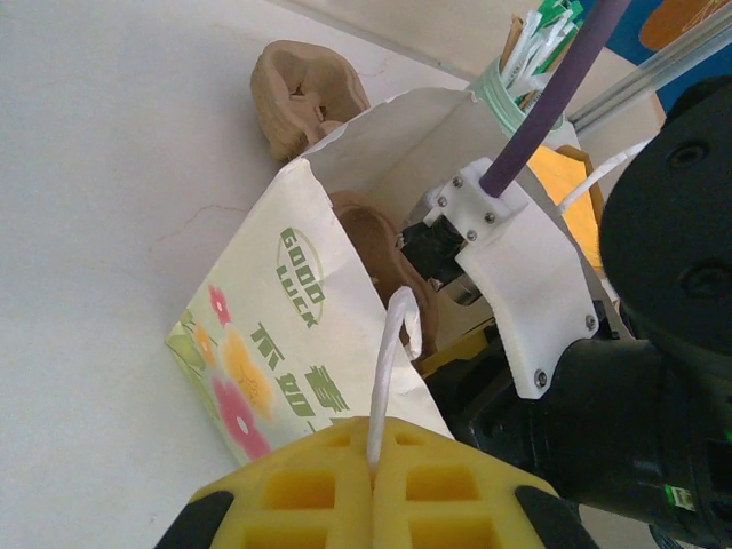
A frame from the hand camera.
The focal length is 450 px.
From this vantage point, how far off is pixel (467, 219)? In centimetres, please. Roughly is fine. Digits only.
15
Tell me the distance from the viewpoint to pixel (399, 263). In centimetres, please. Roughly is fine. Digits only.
26
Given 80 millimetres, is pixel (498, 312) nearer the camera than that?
Nope
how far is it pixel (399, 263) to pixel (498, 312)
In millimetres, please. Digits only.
123
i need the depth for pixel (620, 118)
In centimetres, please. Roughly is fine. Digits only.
86
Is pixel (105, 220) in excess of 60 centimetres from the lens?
Nope
